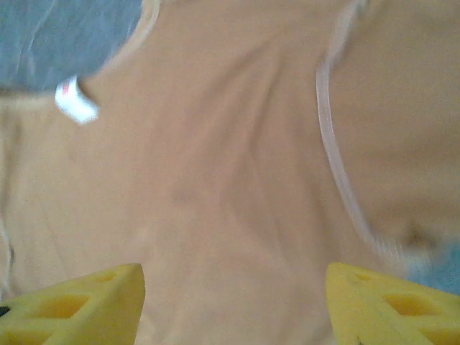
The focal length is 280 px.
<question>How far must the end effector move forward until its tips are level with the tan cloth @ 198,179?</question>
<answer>approx. 0.118 metres</answer>
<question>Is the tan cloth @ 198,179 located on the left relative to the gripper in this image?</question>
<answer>yep</answer>
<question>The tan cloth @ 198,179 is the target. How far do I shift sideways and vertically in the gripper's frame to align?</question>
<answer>left: 0.026 metres; down: 0.026 metres</answer>
